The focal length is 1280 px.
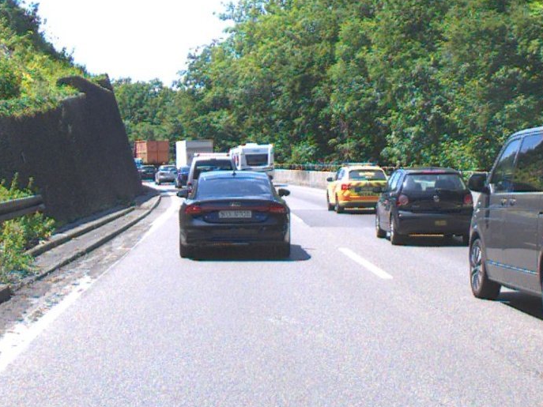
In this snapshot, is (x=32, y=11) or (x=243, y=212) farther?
(x=32, y=11)

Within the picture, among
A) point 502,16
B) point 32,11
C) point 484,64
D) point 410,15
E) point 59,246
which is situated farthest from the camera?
point 410,15

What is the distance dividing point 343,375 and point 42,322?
4.21 meters

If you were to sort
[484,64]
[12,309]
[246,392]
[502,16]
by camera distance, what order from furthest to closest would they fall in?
1. [484,64]
2. [502,16]
3. [12,309]
4. [246,392]

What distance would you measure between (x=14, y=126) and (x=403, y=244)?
8209 mm

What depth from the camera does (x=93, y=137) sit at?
142 ft

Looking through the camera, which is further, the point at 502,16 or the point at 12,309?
the point at 502,16

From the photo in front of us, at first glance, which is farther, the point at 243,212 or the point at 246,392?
the point at 243,212

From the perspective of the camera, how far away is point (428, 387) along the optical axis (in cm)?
911

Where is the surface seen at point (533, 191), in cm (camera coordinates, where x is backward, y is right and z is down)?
(-1395, 284, -13)

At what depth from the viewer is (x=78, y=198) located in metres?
33.2

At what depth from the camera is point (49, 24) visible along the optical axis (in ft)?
210

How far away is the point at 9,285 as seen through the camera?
580 inches

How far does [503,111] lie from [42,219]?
37.8 metres

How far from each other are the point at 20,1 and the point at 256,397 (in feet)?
188

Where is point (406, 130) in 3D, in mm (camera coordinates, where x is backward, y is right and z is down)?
(-76345, 8073, -4189)

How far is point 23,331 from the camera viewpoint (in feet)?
39.0

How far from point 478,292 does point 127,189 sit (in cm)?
3672

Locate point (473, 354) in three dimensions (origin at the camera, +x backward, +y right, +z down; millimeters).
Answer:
(-10749, 1684, 1197)

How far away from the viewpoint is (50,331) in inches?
472

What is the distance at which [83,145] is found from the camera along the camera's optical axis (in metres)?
39.0

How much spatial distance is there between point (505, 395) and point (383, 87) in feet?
208

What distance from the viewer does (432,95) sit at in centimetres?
6832
